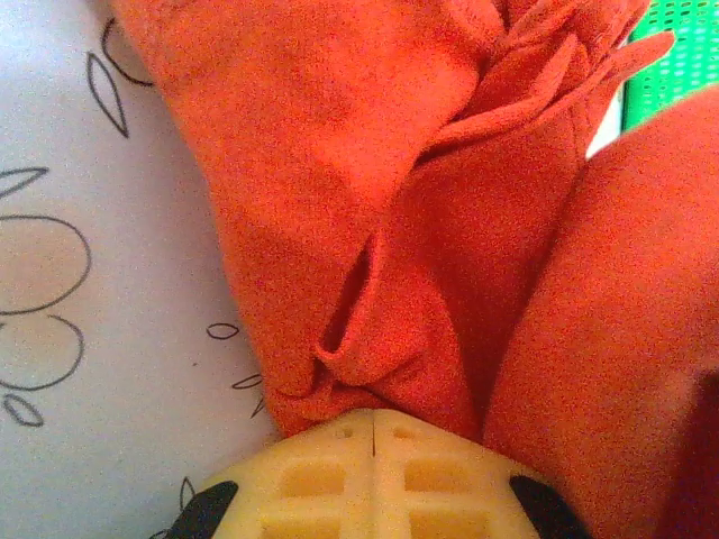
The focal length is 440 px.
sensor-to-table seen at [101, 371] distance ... 5 cm
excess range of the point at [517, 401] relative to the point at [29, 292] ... 3 cm
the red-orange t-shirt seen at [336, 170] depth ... 6 cm
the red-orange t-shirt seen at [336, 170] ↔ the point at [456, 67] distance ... 3 cm
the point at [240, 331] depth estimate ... 7 cm
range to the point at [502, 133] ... 8 cm
